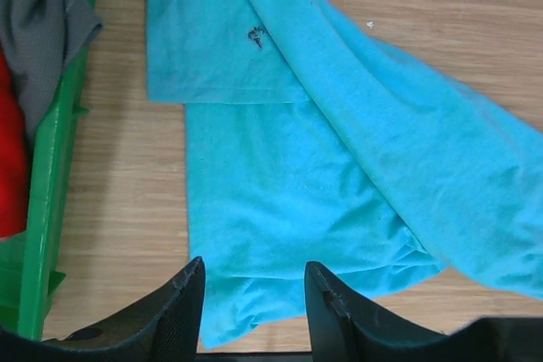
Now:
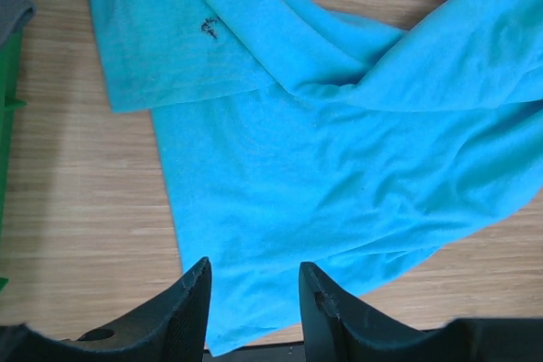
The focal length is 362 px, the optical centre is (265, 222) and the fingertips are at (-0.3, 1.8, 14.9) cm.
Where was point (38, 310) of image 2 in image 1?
[89, 304]
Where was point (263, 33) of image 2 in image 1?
[305, 52]
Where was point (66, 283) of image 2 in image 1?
[116, 280]
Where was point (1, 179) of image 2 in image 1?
[64, 181]
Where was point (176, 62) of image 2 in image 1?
[218, 63]
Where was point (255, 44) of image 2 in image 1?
[297, 60]
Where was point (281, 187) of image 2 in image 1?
[299, 202]
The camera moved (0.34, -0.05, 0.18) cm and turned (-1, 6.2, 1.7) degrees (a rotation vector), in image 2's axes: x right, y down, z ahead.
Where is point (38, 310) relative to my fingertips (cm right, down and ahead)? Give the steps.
In image 1: (89, 304)
Lens distortion: small
With the camera's turn undone = (89, 304) rotated by (1, -6.2, -1.7) degrees = (41, 308)
Parallax in x = 41 − 38 = 3 px, too small to triangulate
Depth ≈ 27.3 cm
Right of the camera ≈ -17.4 cm
Down from the camera ≈ 6.7 cm
Offset = (right, down, depth) − fingertips = (-17.4, 6.7, 27.3) − (-0.3, 1.8, 14.9) = (-17.1, 4.9, 12.4) cm
Is that point where the fingertips would close? no
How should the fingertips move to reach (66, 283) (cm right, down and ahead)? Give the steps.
In image 1: (116, 280)
Lens distortion: small
With the camera's turn undone = (116, 280) rotated by (1, -6.2, -1.7) degrees = (70, 282)
Parallax in x = 70 − 66 = 4 px, too small to triangulate
Depth ≈ 26.8 cm
Right of the camera ≈ -14.9 cm
Down from the camera ≈ 4.6 cm
Offset = (right, down, depth) − fingertips = (-14.9, 4.6, 26.8) − (-0.3, 1.8, 14.9) = (-14.6, 2.8, 11.9) cm
Is that point where the fingertips would close? no
